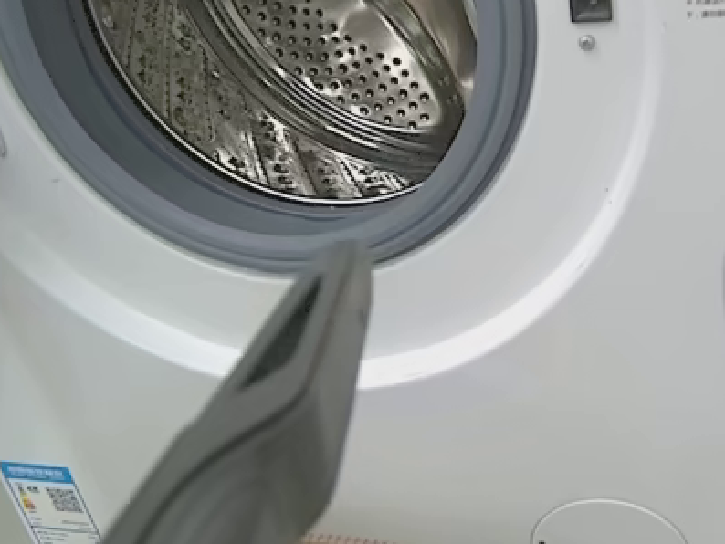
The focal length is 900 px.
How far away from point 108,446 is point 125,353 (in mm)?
99

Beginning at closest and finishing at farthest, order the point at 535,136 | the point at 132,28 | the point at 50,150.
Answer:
the point at 535,136
the point at 50,150
the point at 132,28

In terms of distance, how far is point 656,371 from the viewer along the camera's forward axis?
1.757 ft

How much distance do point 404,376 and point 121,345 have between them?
0.21 metres

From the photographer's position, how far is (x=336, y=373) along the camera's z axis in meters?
0.10

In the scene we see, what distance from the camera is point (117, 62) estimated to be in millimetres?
668

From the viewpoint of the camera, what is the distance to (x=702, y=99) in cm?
43.8

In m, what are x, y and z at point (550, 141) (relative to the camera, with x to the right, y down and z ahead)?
(0.105, -0.074, 0.502)

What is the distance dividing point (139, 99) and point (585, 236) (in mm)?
349

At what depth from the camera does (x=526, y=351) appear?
55.9cm

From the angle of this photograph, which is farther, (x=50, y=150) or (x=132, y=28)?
(x=132, y=28)

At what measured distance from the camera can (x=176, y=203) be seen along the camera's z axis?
63.2 cm

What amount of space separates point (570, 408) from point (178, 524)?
0.52 metres

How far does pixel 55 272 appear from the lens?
67.2cm

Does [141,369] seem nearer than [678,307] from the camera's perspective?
No

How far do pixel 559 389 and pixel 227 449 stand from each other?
503 millimetres

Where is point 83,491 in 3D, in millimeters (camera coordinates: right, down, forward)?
(-218, 173, 778)

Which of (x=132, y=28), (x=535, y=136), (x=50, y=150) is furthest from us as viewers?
(x=132, y=28)

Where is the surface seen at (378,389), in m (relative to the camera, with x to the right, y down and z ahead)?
(0.011, 0.078, 0.614)

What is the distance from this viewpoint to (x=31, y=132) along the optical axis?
0.63 m

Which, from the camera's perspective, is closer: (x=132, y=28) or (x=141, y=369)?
(x=141, y=369)

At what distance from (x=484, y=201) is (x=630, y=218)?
0.09m

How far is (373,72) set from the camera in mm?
925
